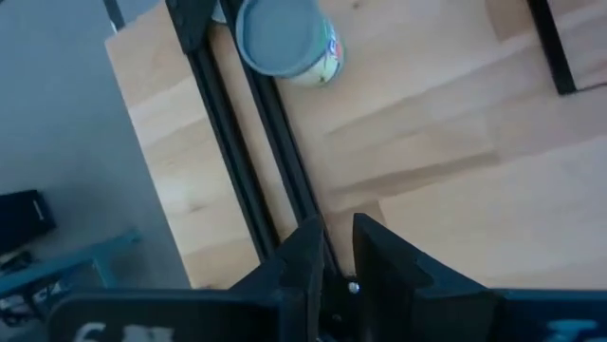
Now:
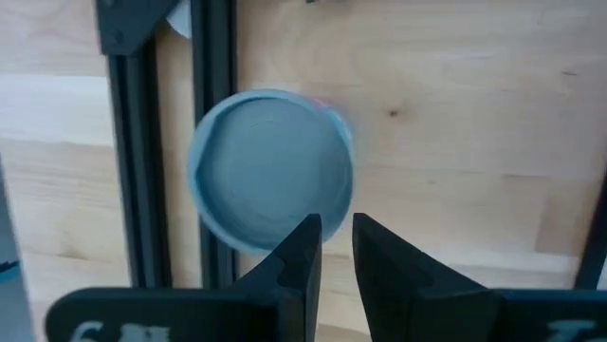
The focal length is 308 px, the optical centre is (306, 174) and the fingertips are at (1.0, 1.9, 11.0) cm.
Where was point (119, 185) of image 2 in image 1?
[216, 140]
